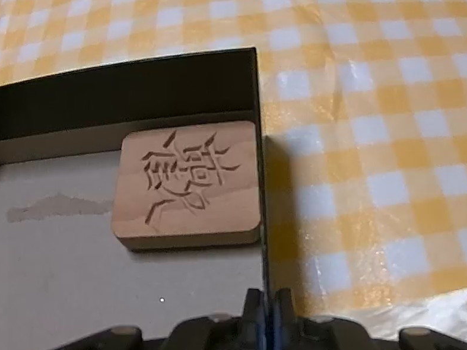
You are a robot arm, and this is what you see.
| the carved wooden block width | 7.5 centimetres |
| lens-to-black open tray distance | 21.6 centimetres |
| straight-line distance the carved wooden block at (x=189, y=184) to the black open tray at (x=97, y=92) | 6.9 centimetres |
